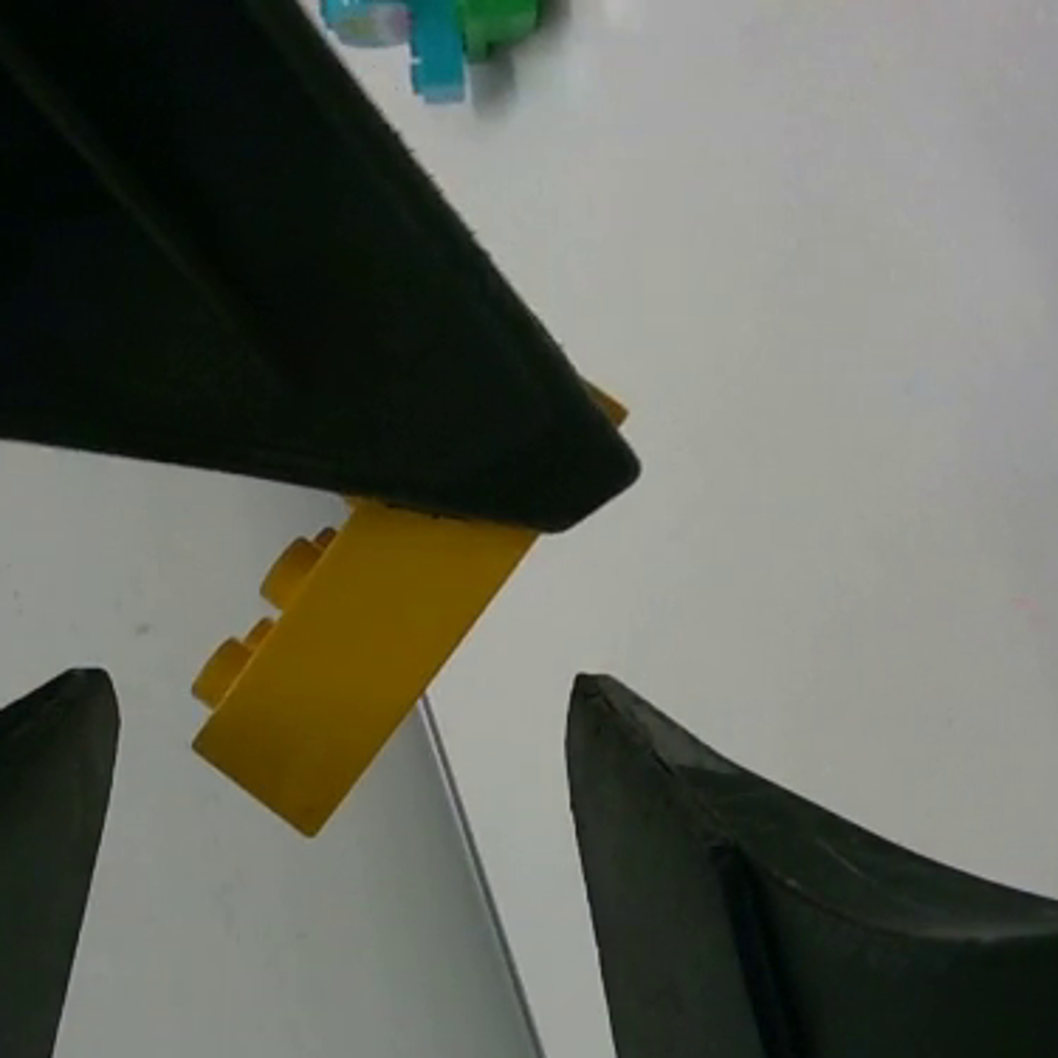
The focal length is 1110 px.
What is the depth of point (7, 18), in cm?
9.9
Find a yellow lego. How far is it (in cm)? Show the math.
Pixel: (376, 599)
Edge pixels: (269, 572), (425, 688)
Apparent size = sqrt((425 - 269)^2 + (688 - 572)^2) = 194 px
Real size ≈ 2.4 cm
Distance from the camera = focal length * real size / apparent size = 1110 * 2.4 / 194 = 13.7 cm
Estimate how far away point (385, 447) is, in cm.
11.8
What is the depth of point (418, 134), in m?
0.558
